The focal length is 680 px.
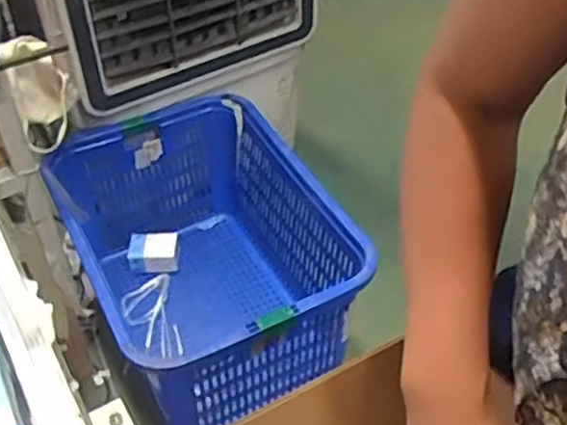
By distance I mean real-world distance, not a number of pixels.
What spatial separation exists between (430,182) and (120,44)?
1.26 m

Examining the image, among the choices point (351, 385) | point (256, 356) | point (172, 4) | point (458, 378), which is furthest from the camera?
point (172, 4)

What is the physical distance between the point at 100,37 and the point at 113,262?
0.57 meters

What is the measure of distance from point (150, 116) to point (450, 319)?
4.542 feet

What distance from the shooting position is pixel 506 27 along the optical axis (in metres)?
0.38

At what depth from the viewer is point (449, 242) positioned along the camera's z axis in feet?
1.40

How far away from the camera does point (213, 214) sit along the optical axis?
1931mm

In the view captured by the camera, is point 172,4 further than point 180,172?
No

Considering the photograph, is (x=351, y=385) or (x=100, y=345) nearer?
(x=351, y=385)

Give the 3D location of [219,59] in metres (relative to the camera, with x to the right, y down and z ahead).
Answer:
(-0.164, -0.389, 1.735)

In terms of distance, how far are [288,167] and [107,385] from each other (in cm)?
65.8

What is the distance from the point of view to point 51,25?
140.9 cm

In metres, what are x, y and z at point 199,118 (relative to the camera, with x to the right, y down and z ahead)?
(-0.218, -0.245, 1.775)

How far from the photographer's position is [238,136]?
1828 millimetres

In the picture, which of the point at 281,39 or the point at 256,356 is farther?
the point at 281,39

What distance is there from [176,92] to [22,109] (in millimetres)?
447

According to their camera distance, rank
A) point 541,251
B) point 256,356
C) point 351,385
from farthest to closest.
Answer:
point 256,356
point 351,385
point 541,251

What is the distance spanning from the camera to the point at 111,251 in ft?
5.90

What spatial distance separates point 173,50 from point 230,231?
54.5 cm

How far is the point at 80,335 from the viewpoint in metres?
1.58

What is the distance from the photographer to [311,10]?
1860mm

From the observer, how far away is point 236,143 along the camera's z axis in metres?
1.84

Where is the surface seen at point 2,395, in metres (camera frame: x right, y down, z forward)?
(-0.170, 0.111, 0.410)
